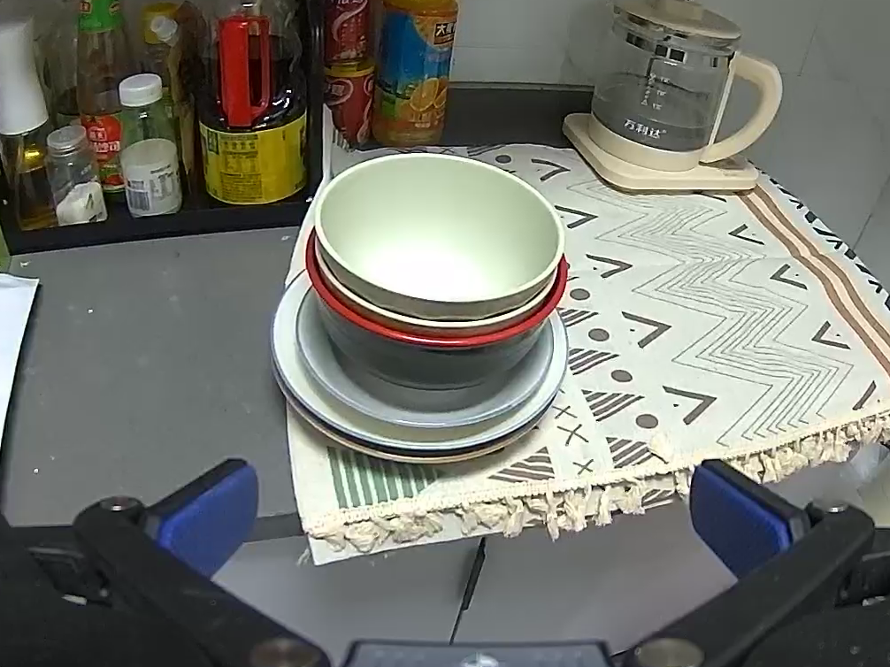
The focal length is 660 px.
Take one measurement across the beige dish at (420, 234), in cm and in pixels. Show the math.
Actual span ≈ 15.6 cm
Edge pixels: (316, 232), (564, 243)
Span in the image = √((564 − 316)² + (243 − 232)²) = 248 px
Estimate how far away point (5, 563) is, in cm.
6.7
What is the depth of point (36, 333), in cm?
45.8
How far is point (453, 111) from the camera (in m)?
0.783
